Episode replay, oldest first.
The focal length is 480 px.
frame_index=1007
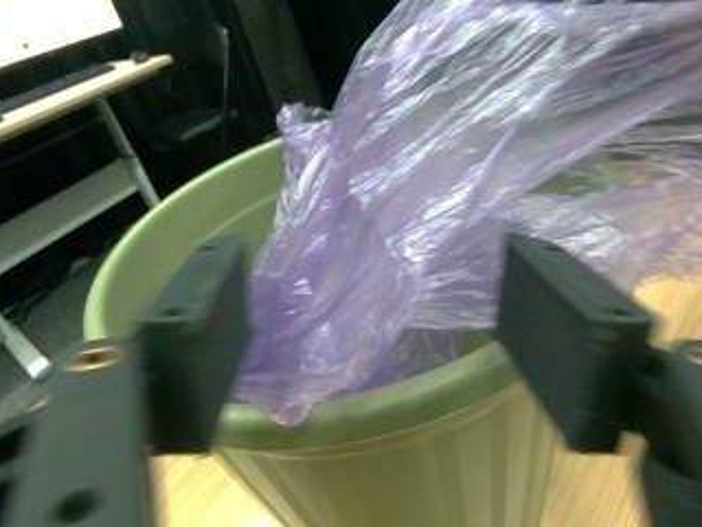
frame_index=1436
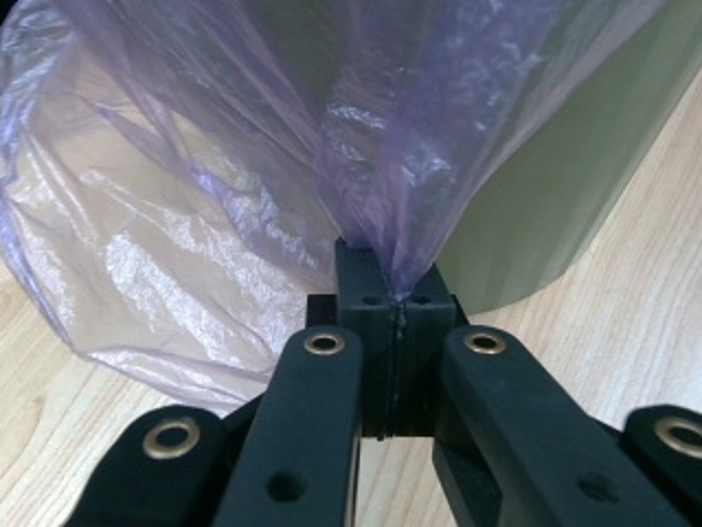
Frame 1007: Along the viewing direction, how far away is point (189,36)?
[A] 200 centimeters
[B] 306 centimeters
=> [A] 200 centimeters
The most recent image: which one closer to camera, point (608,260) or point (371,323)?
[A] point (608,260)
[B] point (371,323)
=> [B] point (371,323)
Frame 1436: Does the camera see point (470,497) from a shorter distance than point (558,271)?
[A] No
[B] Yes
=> [B] Yes
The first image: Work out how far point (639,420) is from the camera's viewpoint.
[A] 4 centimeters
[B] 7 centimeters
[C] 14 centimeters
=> [B] 7 centimeters
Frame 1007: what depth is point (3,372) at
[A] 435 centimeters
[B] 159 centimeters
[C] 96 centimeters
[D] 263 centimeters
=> [B] 159 centimeters
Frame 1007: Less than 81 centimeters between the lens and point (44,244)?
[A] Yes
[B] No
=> [B] No
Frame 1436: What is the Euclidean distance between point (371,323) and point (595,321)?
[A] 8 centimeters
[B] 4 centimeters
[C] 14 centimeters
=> [C] 14 centimeters
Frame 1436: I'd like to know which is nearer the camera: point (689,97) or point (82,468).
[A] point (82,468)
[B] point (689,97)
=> [A] point (82,468)
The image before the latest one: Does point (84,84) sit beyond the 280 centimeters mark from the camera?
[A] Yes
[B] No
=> [B] No
